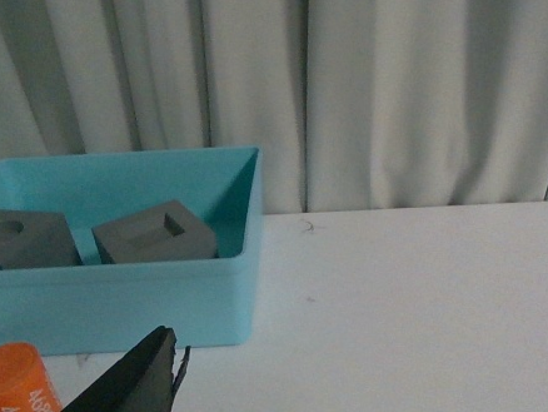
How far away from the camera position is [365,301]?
49.9cm

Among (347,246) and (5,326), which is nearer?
(5,326)

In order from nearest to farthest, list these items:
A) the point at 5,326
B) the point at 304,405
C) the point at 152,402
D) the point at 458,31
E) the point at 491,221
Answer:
the point at 152,402 < the point at 304,405 < the point at 5,326 < the point at 458,31 < the point at 491,221

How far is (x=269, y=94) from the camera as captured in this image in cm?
57.4

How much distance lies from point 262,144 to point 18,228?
275 millimetres

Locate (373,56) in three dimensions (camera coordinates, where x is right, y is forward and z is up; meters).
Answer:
(0.106, 0.526, 0.158)

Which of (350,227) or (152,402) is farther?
(350,227)

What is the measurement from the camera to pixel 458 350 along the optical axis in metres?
0.431

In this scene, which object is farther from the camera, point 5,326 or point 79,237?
point 79,237

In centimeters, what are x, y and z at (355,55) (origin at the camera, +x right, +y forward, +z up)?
(8.8, 52.8, 16.0)

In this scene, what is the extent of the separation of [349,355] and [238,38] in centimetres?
34.2

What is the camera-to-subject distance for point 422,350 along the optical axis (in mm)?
436

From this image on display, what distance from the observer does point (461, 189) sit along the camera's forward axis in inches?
25.44

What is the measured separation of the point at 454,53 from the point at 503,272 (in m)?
0.248

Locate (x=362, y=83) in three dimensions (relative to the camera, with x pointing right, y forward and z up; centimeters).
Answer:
(9.8, 54.5, 13.5)

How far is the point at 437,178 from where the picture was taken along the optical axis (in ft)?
2.065

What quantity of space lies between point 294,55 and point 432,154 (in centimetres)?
20.9

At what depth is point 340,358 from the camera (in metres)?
0.436

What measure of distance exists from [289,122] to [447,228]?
23.3cm

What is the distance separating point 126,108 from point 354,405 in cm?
41.8

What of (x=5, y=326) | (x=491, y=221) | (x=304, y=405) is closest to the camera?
(x=304, y=405)

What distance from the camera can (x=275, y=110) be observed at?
58.5 cm

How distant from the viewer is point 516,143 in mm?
599
